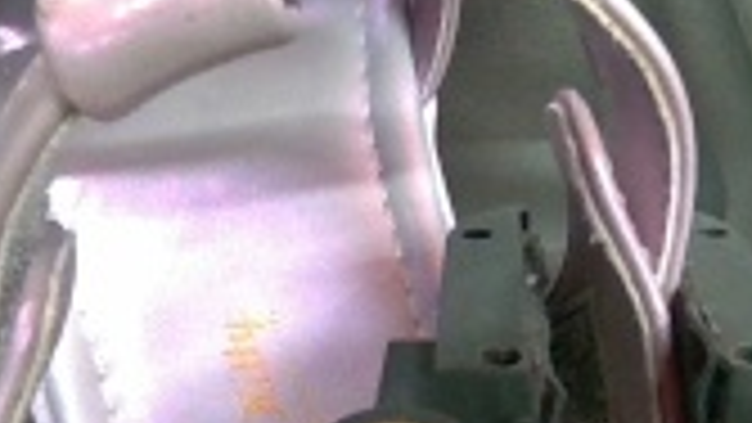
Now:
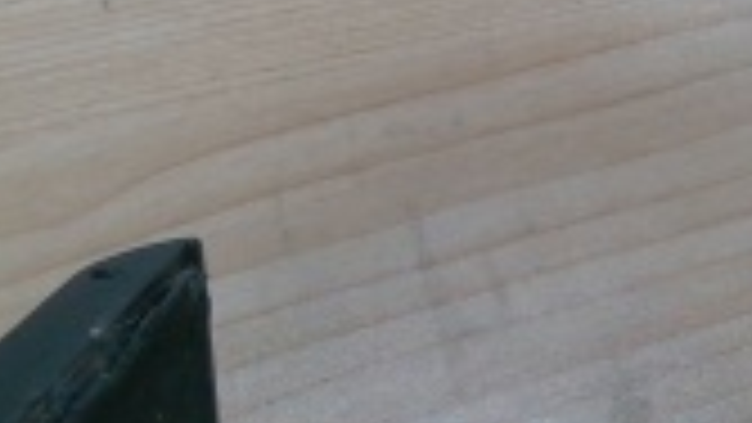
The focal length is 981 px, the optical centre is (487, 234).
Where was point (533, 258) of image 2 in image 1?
out of view
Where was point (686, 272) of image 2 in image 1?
out of view
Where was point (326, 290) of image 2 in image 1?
out of view
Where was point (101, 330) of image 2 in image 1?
on the gripper
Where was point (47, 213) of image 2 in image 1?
out of view
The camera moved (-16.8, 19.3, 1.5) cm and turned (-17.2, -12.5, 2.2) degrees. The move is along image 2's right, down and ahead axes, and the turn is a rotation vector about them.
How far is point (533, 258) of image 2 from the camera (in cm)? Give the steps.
Same point in image 1: out of view, so can't triangulate
Depth ~ 14.2 cm
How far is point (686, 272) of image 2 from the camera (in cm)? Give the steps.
Same point in image 1: out of view, so can't triangulate
Depth ~ 14.1 cm
